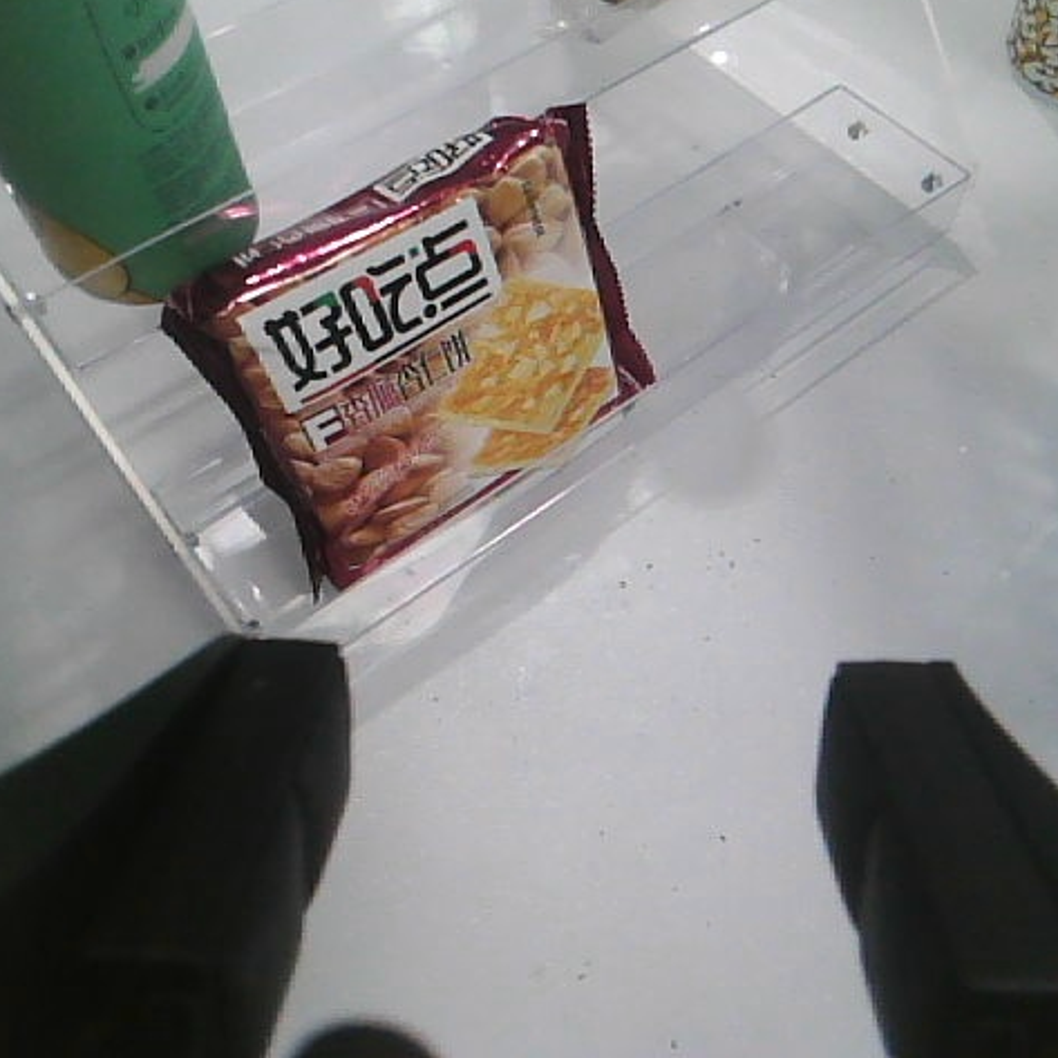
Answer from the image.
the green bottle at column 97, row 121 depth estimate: 11 inches
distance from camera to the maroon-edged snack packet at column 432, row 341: 14 inches
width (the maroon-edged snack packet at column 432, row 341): 5 inches
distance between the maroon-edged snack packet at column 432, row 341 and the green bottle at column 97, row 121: 4 inches
